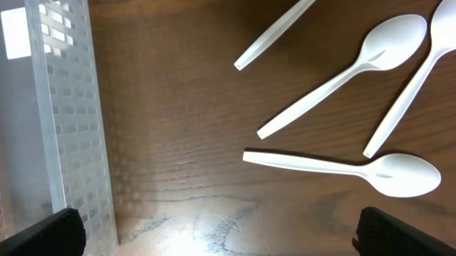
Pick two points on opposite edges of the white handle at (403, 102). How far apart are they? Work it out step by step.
True size: about 10.1 cm
Opposite edges: (367, 155), (436, 54)
Size in pixels = sqrt((436 - 367)^2 + (155 - 54)^2) = 122 px
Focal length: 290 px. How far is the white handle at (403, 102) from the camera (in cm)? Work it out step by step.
Depth = focal length * true size / size in pixels = 290 * 10.1 / 122 = 24.0 cm
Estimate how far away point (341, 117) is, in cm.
25.0
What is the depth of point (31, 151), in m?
0.274
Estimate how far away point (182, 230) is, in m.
0.268
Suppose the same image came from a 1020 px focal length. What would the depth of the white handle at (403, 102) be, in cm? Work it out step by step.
Depth = focal length * true size / size in pixels = 1020 * 10.1 / 122 = 84.4 cm
